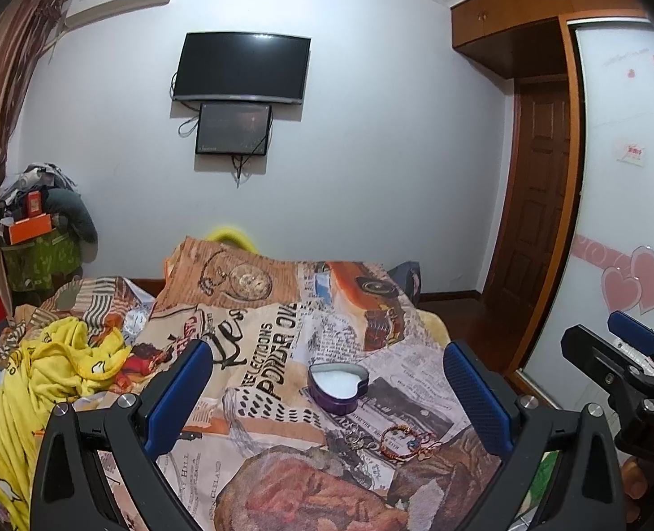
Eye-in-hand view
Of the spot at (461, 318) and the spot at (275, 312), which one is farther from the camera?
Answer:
the spot at (461, 318)
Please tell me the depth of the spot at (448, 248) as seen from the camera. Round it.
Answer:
7 feet
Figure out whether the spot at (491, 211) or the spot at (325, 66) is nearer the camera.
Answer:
the spot at (325, 66)
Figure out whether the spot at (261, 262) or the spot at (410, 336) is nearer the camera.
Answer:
the spot at (410, 336)
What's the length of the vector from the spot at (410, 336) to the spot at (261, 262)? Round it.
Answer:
2 feet
